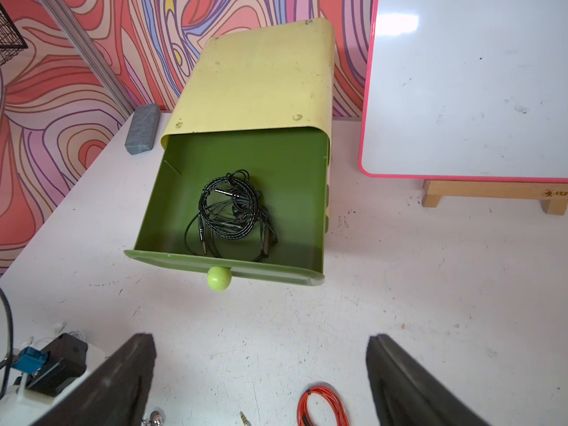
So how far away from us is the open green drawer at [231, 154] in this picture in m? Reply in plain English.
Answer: Approximately 0.32 m.
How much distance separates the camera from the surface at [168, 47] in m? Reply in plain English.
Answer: It's 0.58 m away.
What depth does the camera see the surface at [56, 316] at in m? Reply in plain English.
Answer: Its depth is about 0.42 m.
